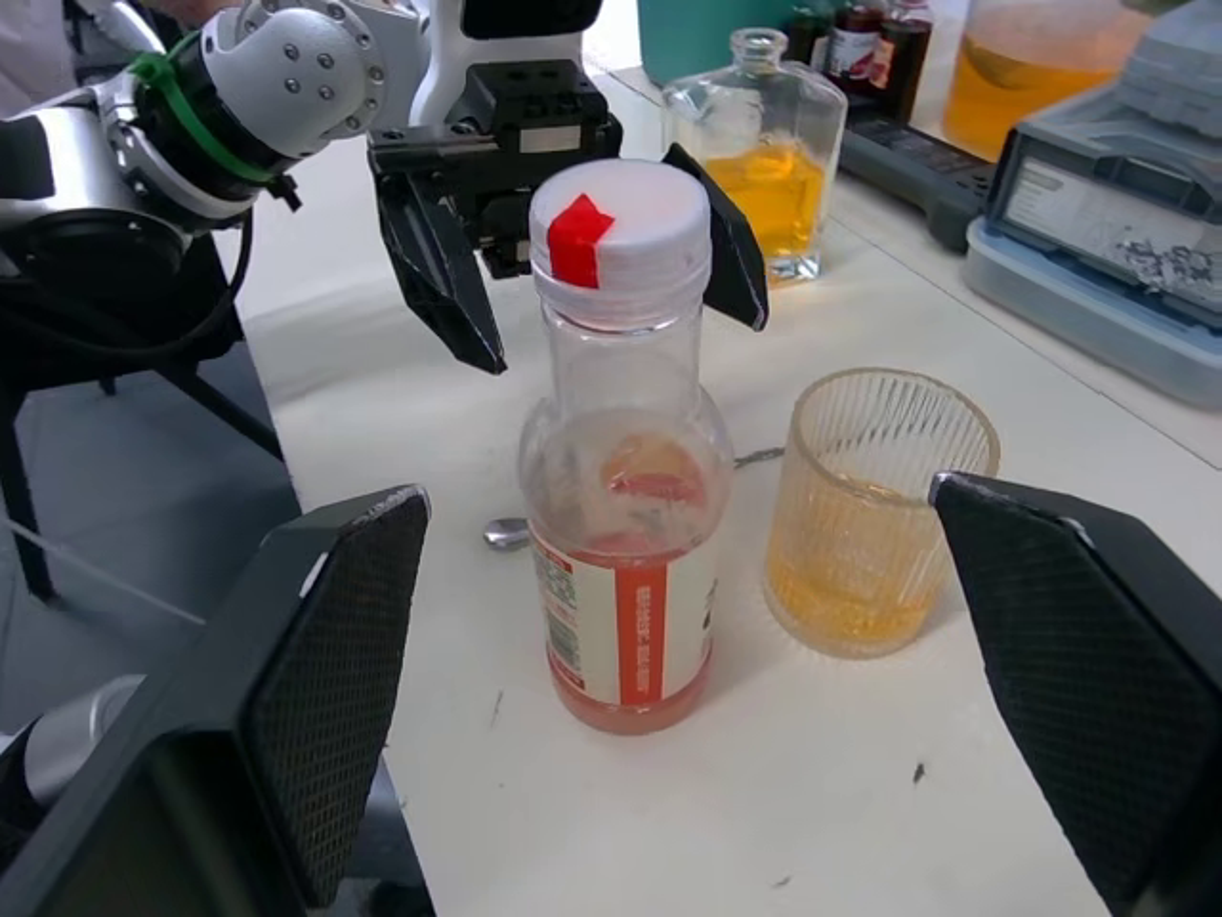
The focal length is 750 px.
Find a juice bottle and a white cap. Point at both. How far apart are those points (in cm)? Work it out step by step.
Juice bottle: pixel (625, 459), depth ≈ 18.3 cm
White cap: pixel (625, 220), depth ≈ 14.6 cm
Gap across the image ≈ 4.7 cm
Depth gap = 18.3 − 14.6 = 3.7 cm
Straight-line distance = √(gap across the image² + depth gap²) = √(4.7² + 3.7²) = 6.0 cm
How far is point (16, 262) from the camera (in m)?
0.30
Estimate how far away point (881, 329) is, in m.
0.44
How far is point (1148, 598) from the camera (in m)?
0.07
